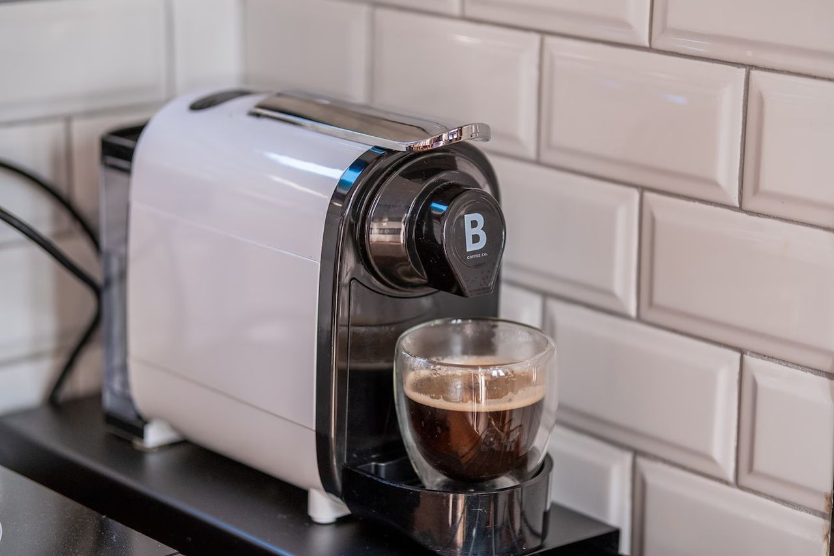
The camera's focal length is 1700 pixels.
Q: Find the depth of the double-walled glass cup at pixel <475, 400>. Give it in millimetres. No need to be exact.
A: 868 mm
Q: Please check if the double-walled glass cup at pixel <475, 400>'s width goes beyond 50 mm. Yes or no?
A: Yes
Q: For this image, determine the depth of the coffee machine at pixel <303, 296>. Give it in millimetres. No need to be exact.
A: 913 mm
